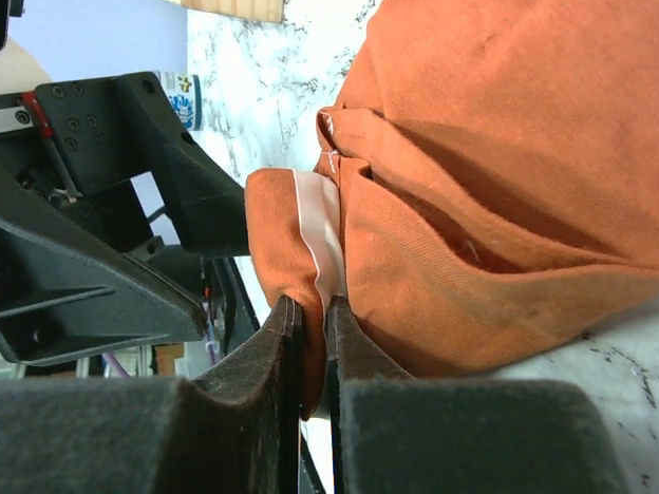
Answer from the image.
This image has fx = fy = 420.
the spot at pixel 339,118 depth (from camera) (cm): 13.0
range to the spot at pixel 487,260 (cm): 8.0
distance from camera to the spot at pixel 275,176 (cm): 14.7
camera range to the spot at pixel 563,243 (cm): 7.5
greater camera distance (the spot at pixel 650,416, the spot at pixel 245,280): spot at pixel 245,280
